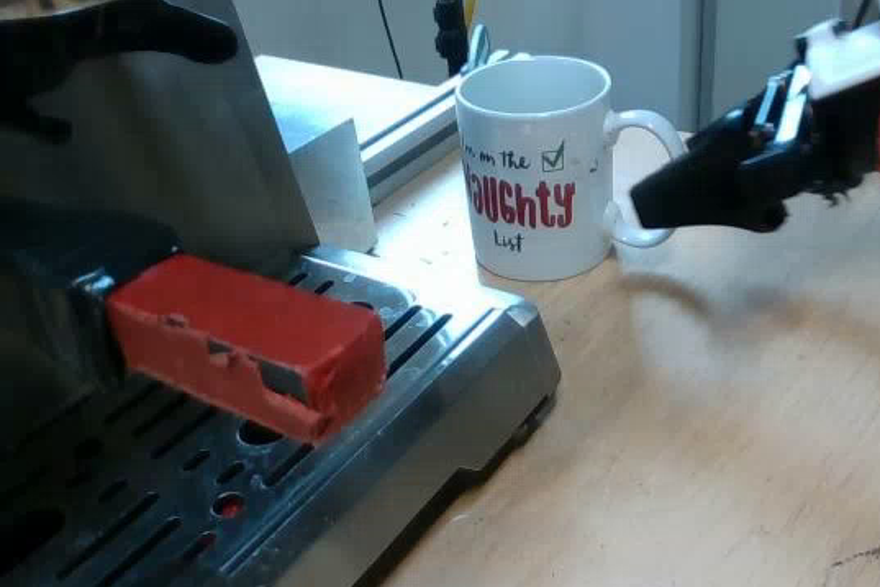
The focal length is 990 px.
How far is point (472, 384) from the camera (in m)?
0.39
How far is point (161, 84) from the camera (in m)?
0.38
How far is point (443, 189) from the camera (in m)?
0.64
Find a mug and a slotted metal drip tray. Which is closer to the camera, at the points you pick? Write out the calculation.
Mug: at (541, 127), depth ≈ 48.6 cm
Slotted metal drip tray: at (148, 477), depth ≈ 35.0 cm
Depths: 35.0 < 48.6
Answer: slotted metal drip tray
